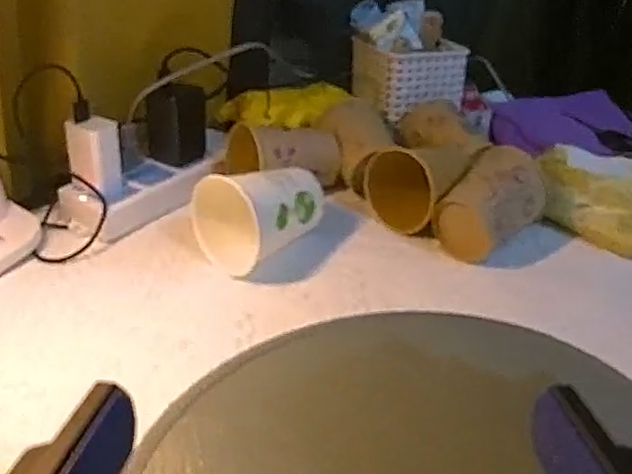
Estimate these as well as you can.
From the camera's view, relative to the white cup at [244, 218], the white basket at [389, 80] is on the right.
Sliding the white cup over to the white basket at [389, 80] would move it in the image in this vertical direction: up.
